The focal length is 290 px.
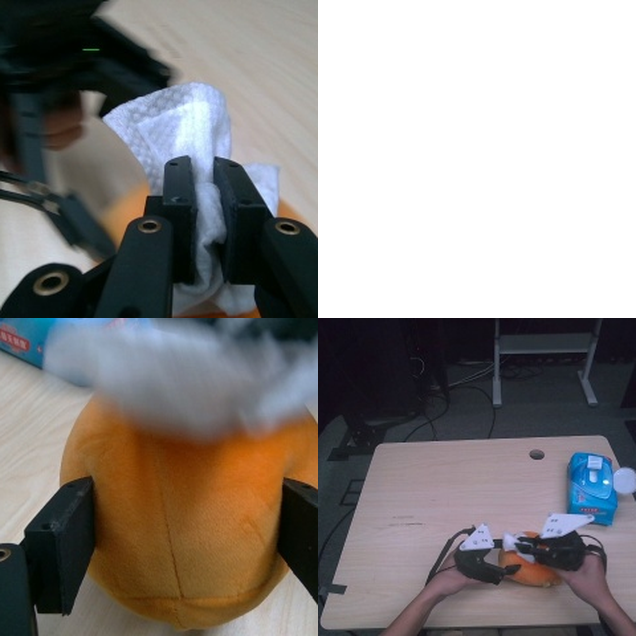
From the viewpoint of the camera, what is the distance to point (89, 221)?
0.122m

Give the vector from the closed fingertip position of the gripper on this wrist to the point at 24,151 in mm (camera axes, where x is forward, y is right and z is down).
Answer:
(14, -72, -12)

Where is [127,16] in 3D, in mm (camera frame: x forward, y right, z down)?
(440, -47, -217)

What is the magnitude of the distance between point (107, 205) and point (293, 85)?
0.839 ft

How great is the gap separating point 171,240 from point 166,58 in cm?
33.9

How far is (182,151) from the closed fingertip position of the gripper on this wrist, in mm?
14

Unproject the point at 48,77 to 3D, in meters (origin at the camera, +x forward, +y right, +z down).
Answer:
(0.143, -0.054, -0.040)

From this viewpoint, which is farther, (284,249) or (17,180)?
(17,180)

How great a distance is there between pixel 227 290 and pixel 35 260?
17.0 centimetres

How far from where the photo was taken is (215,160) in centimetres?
10.7

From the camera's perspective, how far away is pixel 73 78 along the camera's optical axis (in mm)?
155

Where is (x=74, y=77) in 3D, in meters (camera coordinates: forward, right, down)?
(0.155, -0.045, -0.043)

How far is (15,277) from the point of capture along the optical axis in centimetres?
20.4

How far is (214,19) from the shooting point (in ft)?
1.423

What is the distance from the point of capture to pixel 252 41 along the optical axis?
1.295 feet

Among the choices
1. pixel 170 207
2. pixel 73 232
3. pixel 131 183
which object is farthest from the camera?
pixel 131 183

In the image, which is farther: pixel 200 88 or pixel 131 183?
pixel 131 183

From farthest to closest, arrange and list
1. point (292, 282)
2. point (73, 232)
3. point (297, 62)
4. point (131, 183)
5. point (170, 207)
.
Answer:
1. point (297, 62)
2. point (131, 183)
3. point (73, 232)
4. point (170, 207)
5. point (292, 282)

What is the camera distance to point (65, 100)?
182 mm

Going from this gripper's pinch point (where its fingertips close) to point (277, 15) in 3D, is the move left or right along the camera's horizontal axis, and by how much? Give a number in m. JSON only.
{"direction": "right", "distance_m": 0.173}

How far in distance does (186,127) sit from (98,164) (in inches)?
6.26

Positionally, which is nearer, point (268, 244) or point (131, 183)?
point (268, 244)

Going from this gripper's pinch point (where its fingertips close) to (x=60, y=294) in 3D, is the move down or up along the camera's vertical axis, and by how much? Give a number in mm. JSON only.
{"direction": "down", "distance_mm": 16}

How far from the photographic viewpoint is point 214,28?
417mm

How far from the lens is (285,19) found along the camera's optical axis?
436mm

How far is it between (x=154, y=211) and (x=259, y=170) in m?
0.057

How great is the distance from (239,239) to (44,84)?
0.390ft
